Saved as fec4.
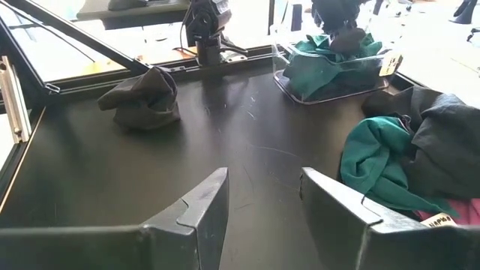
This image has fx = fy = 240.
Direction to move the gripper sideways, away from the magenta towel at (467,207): left.
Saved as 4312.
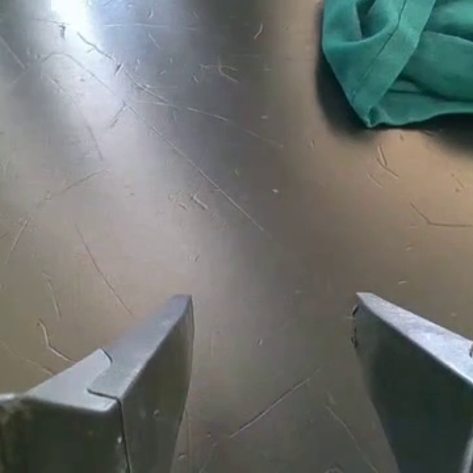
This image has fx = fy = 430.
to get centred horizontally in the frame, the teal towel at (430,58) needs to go left.
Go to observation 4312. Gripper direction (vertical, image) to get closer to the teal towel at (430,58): up.
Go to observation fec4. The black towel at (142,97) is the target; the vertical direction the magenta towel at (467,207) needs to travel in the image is up.
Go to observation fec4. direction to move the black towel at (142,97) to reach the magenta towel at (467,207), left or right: right
